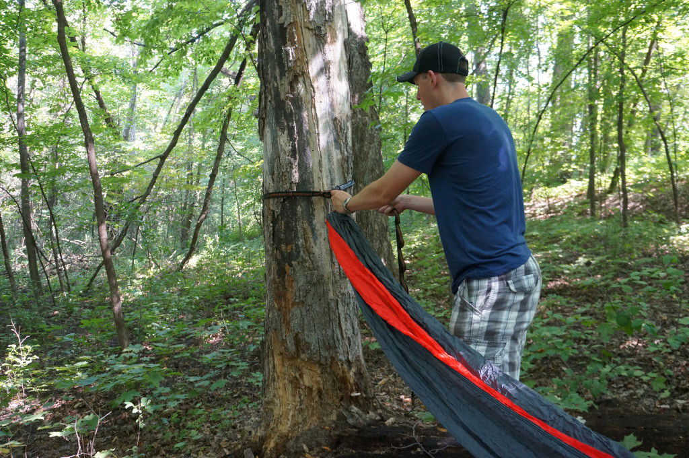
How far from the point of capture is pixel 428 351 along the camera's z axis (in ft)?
6.98

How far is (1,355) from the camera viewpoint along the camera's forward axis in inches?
256

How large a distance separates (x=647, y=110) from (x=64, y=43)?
10730 millimetres

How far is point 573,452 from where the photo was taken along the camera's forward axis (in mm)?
1786

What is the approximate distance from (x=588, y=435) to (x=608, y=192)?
11.0 meters

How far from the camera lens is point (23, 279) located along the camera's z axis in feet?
40.5

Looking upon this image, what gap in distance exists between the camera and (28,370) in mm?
4348

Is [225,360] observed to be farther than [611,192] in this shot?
No

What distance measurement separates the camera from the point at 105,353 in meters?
5.76

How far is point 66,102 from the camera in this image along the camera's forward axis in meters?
12.3

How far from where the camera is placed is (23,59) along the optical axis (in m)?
9.63

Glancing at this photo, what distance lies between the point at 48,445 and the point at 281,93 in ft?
12.2

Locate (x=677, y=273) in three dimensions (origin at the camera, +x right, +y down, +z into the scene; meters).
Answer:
(2.98, 0.39, 4.16)

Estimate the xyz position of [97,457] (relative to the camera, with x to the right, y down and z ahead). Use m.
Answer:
(-1.62, 1.50, 3.05)

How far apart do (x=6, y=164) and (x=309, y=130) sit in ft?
28.6

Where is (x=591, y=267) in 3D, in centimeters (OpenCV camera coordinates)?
(359, 56, 678)

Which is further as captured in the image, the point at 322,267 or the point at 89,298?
the point at 89,298

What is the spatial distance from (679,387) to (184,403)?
173 inches

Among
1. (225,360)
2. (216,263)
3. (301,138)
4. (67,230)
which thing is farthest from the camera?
(67,230)

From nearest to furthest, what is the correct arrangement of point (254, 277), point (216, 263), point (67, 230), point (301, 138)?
point (301, 138) < point (254, 277) < point (216, 263) < point (67, 230)

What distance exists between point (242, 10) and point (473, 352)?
5.81m

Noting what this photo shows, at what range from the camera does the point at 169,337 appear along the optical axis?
4820mm

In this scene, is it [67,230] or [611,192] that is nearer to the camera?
[611,192]
